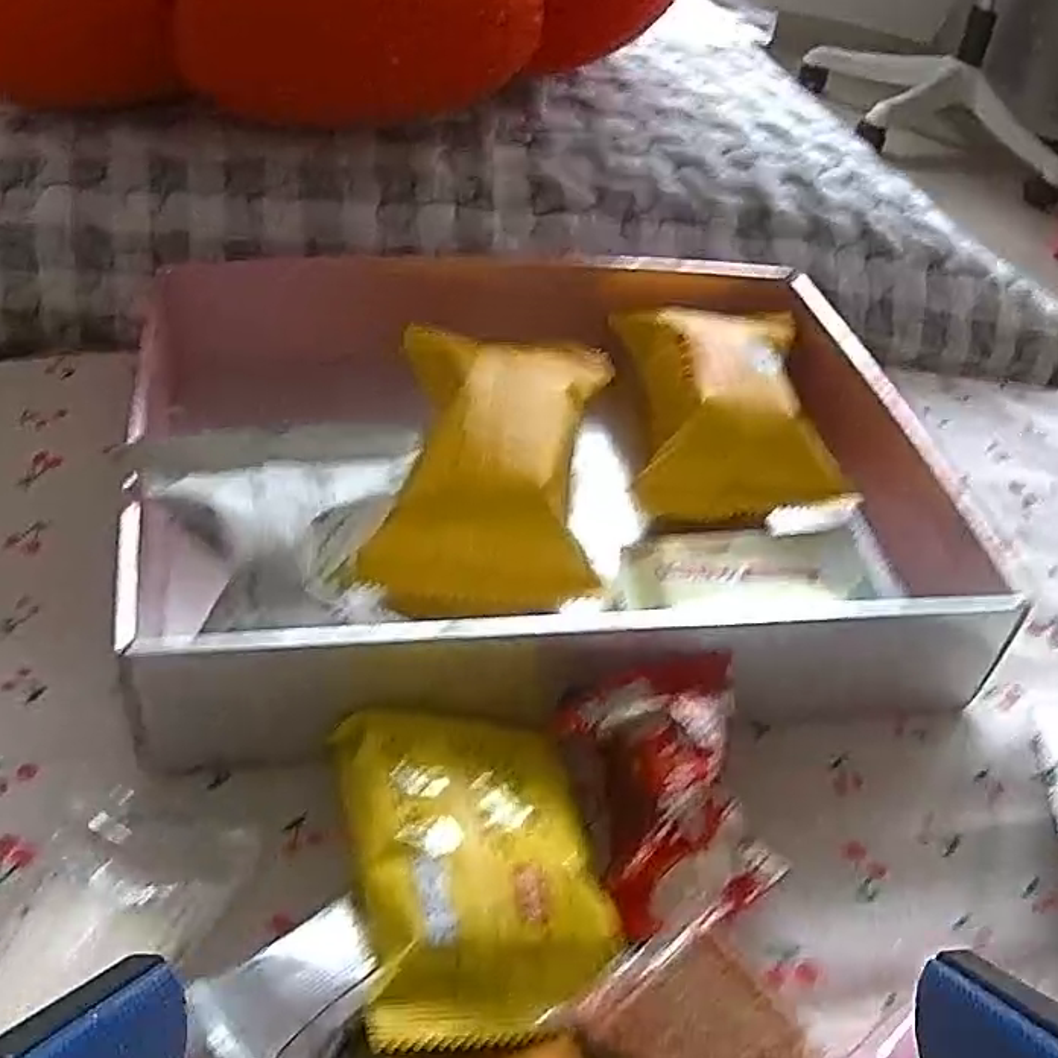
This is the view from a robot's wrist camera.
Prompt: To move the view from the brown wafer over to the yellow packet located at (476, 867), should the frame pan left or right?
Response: left

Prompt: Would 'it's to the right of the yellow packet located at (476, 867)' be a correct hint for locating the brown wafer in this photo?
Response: yes

